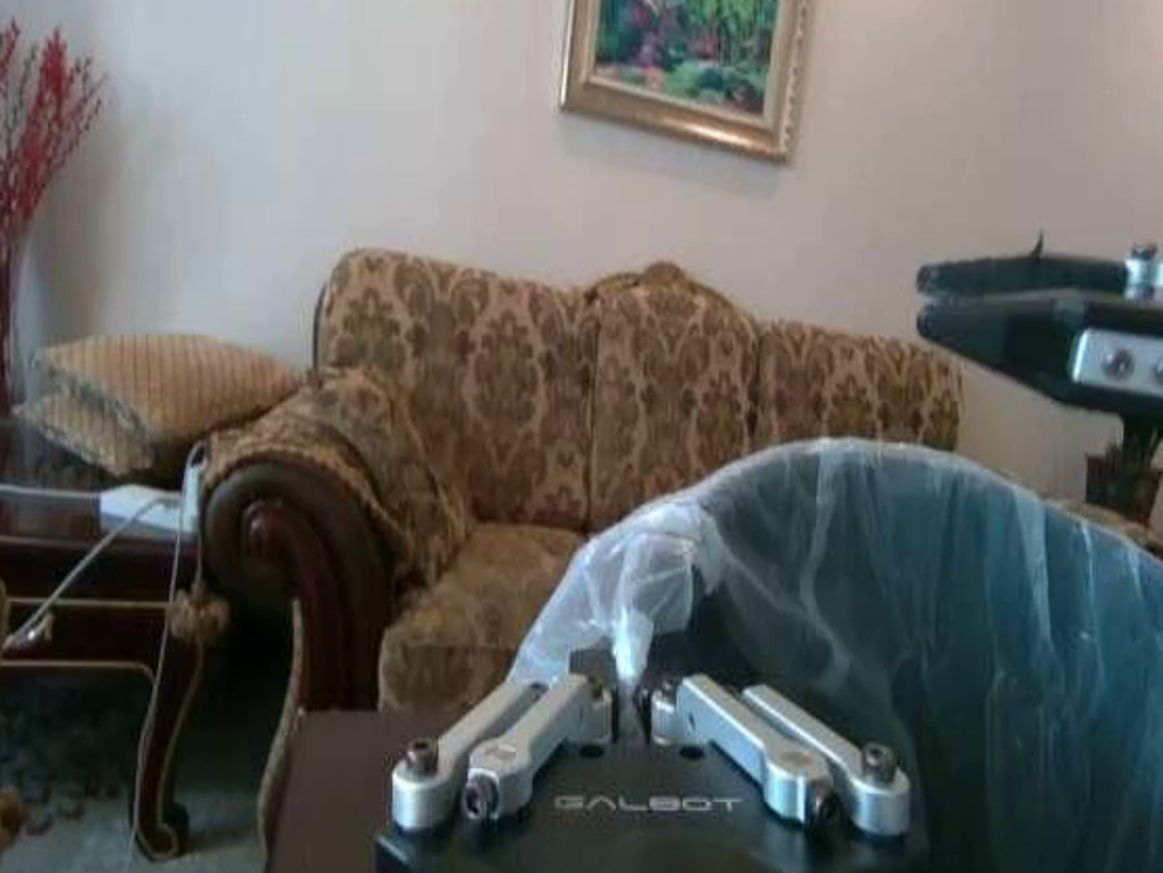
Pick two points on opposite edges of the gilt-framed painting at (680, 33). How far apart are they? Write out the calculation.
True size ≈ 79.8 cm
Opposite edges: (571, 22), (802, 47)
Apparent size = √((802 − 571)² + (47 − 22)²) = 232 px
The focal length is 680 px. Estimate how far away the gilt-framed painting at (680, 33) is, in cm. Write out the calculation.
Depth = focal length × true size ÷ apparent size = 680 × 79.8 ÷ 232 = 233.9 cm
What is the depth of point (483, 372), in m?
1.885
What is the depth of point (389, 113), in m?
2.043
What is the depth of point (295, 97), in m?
1.972
